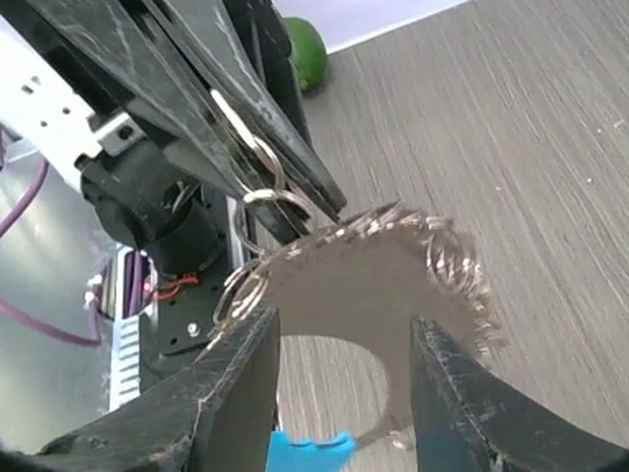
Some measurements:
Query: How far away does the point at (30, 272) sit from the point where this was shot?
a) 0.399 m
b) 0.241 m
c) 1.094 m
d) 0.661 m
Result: d)
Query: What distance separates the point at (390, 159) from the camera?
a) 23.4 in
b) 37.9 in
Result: a)
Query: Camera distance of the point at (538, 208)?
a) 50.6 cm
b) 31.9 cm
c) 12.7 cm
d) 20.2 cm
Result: a)
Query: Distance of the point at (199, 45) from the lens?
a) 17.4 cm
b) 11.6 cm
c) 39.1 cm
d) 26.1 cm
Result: a)
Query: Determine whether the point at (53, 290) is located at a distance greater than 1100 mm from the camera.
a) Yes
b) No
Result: b)
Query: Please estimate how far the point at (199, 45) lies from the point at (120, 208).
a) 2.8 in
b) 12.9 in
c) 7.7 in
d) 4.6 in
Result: b)
